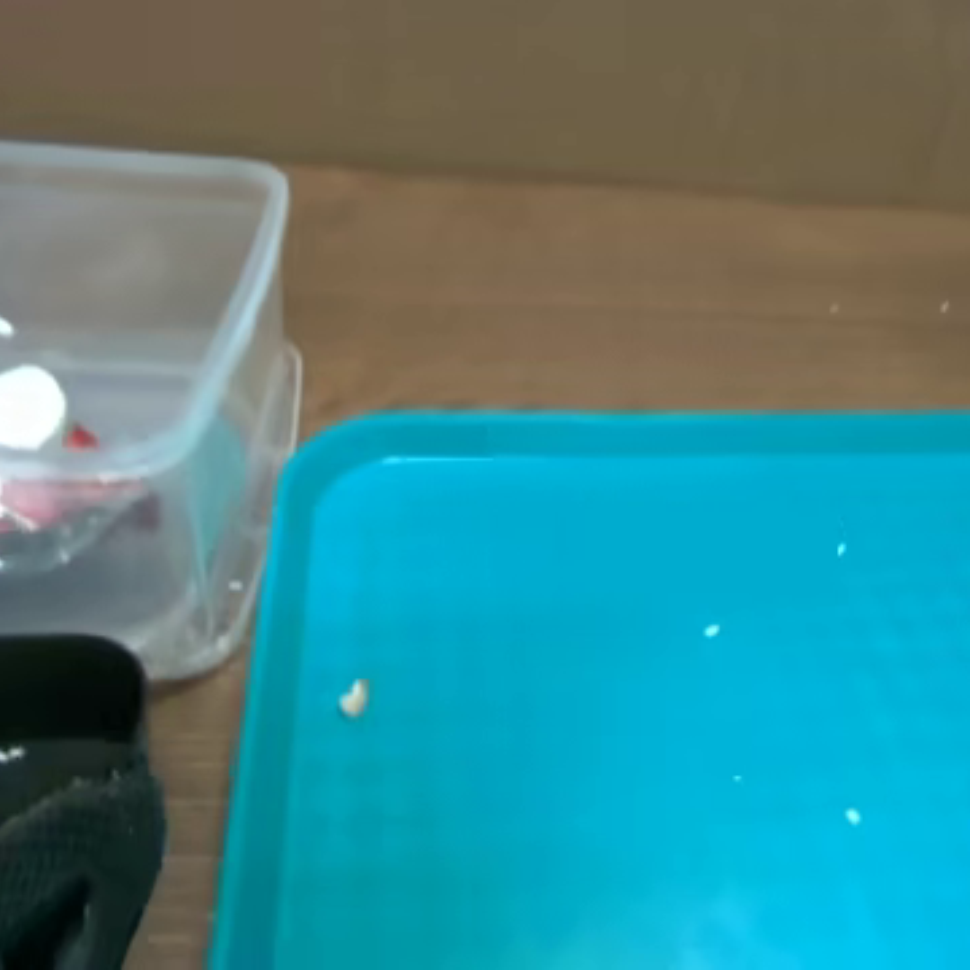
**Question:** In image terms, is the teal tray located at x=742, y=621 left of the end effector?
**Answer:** no

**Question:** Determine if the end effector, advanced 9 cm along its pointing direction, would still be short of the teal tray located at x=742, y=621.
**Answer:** yes

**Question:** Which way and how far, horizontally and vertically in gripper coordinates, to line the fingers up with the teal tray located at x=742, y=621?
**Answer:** right by 6.2 cm and down by 12.2 cm

